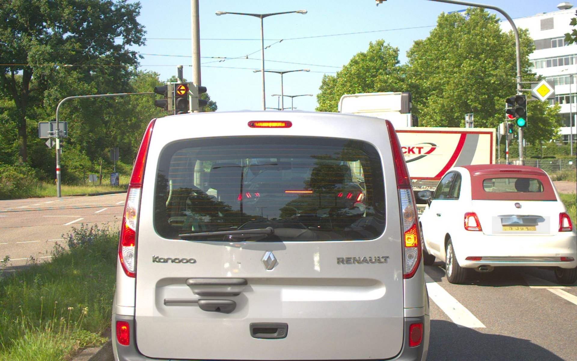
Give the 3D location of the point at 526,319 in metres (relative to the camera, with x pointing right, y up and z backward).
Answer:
(2.37, -1.41, -10.19)

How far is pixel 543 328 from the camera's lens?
9566 millimetres

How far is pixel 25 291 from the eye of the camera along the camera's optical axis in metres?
9.75

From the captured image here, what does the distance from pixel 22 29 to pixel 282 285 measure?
7096 cm

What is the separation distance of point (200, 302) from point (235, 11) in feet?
181

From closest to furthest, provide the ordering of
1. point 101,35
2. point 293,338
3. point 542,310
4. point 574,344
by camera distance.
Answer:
point 293,338, point 574,344, point 542,310, point 101,35

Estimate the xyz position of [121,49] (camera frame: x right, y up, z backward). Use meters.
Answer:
(-12.45, 9.54, -77.64)

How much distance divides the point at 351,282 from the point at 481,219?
24.2ft

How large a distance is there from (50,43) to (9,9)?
407 cm

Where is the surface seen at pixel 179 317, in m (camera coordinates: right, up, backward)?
(-0.58, -0.75, -5.55)

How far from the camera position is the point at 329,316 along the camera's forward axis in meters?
5.36

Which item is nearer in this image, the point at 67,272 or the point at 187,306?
the point at 187,306

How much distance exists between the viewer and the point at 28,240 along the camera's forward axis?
2218cm

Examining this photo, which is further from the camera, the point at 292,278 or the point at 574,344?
the point at 574,344

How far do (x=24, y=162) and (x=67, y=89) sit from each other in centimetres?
748

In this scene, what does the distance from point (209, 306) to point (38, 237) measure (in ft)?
60.0

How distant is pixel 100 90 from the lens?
68568 millimetres

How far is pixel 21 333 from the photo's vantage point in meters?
7.28

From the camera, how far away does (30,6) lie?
6765 centimetres

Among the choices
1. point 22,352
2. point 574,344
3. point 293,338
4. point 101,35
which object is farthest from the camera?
point 101,35

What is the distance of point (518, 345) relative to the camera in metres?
8.59

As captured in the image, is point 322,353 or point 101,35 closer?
point 322,353

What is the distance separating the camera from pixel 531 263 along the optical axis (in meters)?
12.2
